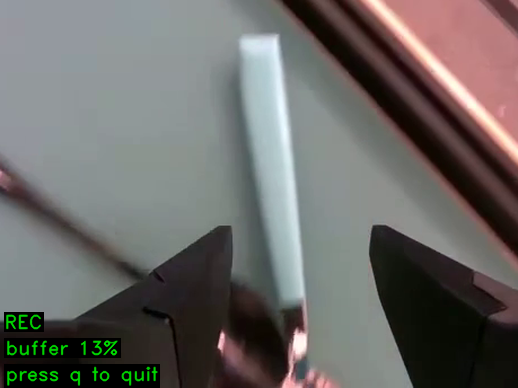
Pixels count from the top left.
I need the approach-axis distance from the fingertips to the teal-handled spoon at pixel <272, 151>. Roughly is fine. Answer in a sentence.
The forward distance from the fingertips along the gripper's axis to the teal-handled spoon at pixel <272, 151> is 2 inches.
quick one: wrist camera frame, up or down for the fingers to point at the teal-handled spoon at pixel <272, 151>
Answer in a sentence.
In the wrist camera image, pointing straight at the teal-handled spoon at pixel <272, 151> requires the gripper to move up.
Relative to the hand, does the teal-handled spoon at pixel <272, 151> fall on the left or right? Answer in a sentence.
Relative to the gripper, the teal-handled spoon at pixel <272, 151> is on the left.
